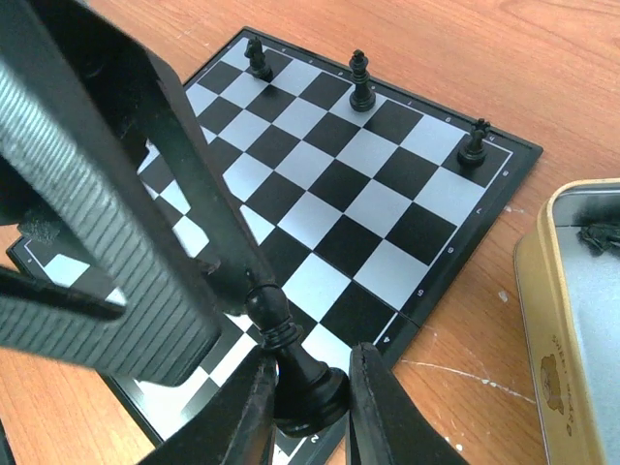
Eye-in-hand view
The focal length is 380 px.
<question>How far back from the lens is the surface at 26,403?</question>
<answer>Around 0.252 m</answer>
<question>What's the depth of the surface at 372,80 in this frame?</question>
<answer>Around 0.291 m</answer>
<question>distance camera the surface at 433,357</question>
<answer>Around 0.214 m</answer>
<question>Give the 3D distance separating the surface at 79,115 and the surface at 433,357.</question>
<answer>Around 0.208 m</answer>
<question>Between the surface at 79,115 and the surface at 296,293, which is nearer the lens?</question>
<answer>The surface at 79,115</answer>
